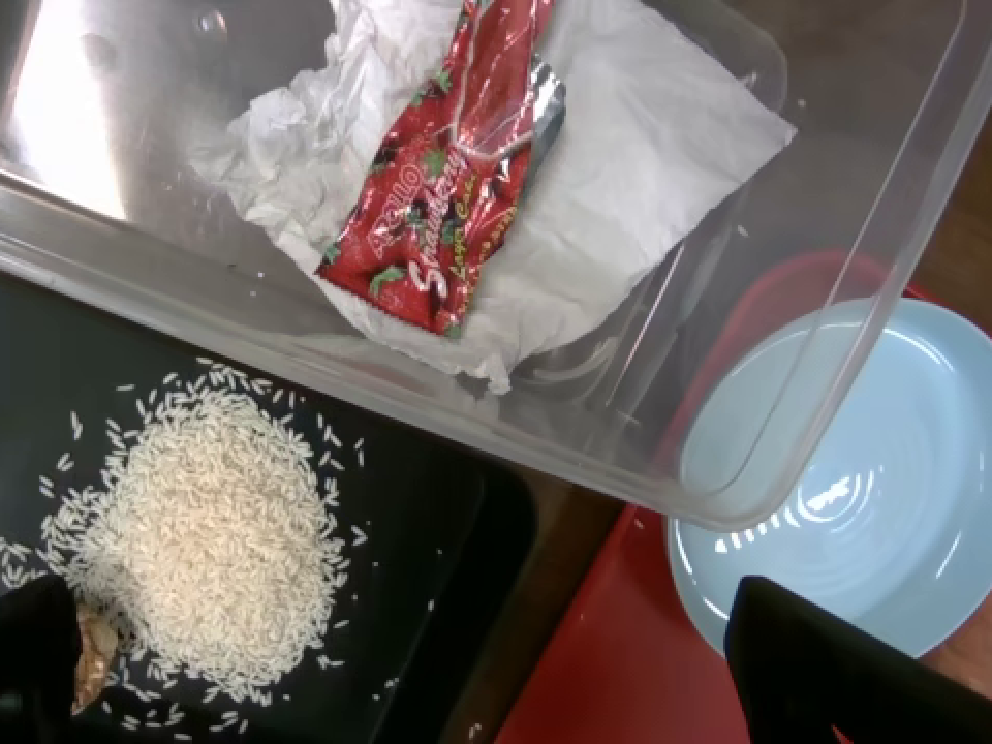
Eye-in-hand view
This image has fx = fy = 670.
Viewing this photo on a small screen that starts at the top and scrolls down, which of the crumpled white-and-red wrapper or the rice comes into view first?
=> The crumpled white-and-red wrapper.
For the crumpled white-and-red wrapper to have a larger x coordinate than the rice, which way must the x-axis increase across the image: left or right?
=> Right.
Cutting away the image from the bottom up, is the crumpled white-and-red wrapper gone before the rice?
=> No.
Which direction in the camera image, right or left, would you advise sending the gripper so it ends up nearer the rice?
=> Left.
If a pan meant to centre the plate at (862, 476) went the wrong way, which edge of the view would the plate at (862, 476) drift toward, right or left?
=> Right.
